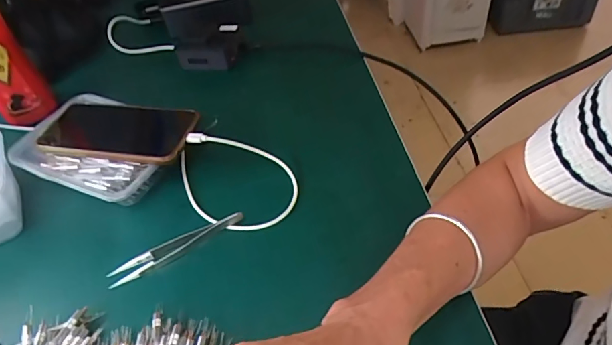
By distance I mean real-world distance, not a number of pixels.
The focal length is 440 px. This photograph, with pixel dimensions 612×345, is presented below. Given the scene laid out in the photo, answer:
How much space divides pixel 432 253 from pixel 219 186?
0.243 meters

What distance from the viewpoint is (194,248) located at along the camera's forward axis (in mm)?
398

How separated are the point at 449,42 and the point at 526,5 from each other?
1.217 ft

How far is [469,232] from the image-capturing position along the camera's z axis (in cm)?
31.5

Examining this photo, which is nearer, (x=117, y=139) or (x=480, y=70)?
(x=117, y=139)

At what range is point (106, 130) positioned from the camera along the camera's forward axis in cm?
59.2

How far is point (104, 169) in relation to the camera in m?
0.446

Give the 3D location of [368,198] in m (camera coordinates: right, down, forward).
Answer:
(0.059, 0.025, 0.418)

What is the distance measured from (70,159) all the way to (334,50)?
1.156 ft

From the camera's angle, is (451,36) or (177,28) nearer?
(177,28)

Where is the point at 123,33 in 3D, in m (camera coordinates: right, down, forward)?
(-0.284, -0.216, 0.689)

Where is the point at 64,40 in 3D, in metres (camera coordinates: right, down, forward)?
(-0.425, -0.232, 0.780)

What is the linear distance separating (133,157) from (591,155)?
15.26 inches

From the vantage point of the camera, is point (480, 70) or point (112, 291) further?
point (480, 70)

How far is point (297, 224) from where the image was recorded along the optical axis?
0.409 metres

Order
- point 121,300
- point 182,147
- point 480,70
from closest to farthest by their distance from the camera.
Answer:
point 121,300, point 182,147, point 480,70

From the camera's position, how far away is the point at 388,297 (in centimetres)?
26.0

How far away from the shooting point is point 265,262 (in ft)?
1.299

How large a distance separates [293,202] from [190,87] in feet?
0.936

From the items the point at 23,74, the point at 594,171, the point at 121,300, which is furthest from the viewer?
the point at 23,74

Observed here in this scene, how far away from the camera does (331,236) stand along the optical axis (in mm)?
403

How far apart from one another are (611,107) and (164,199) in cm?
38.7

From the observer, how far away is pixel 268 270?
1.293ft
